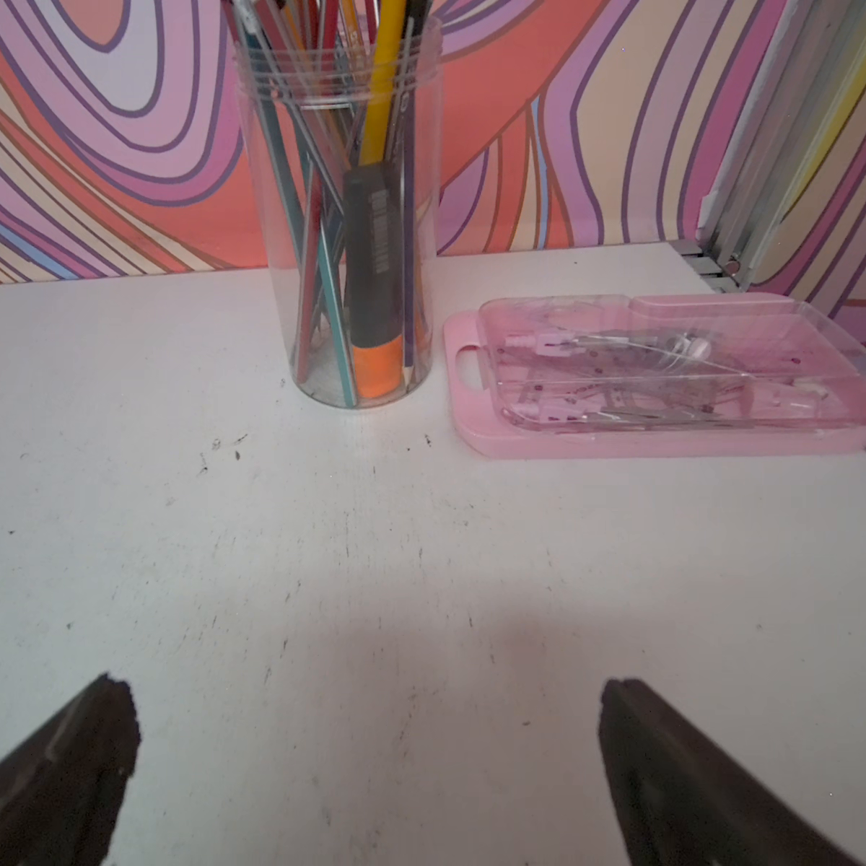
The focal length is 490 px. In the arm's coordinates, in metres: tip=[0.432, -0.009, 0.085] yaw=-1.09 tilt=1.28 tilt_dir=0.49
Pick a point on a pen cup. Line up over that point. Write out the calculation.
Pen cup: pixel (343, 224)
Going straight down, the gripper lands at: (387, 820)
Gap right in the picture ~ -0.018 m
Gap up in the picture ~ 0.185 m
Picture right, in the arm's axes = (cos(yaw), sin(yaw)) = (cos(-1.09), sin(-1.09)) = (0.462, -0.887)
Picture up, in the arm's axes = (-sin(yaw), cos(yaw)) = (0.887, 0.462)
Move = gap right * picture right + gap up * picture up = -0.018 * (0.462, -0.887) + 0.185 * (0.887, 0.462) = (0.156, 0.101) m
New position = tip + move = (0.432, -0.009) + (0.156, 0.101) = (0.588, 0.092) m
Distance to move = sqrt(0.156**2 + 0.101**2) = 0.186 m
Already lined up (within 0.02 m)? 0.186 >= 0.02, so no
